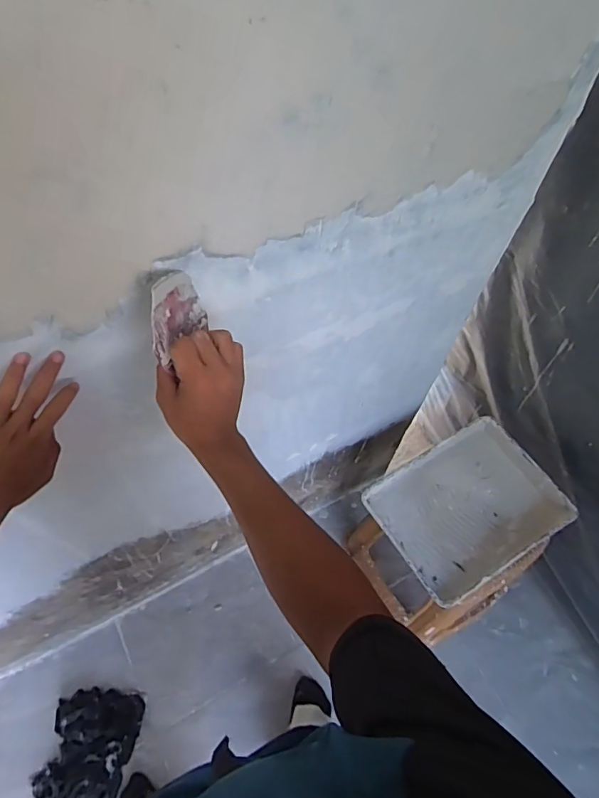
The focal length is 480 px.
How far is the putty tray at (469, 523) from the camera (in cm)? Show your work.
Endpoints: (404, 561), (538, 465)
Physical size ≈ 34.2 cm
Size in pixels = √((538 - 404)² + (561 - 465)²) = 165 px
Distance from the camera = focal length × physical size / size in pixels = 480 × 34.2 / 165 = 99.5 cm
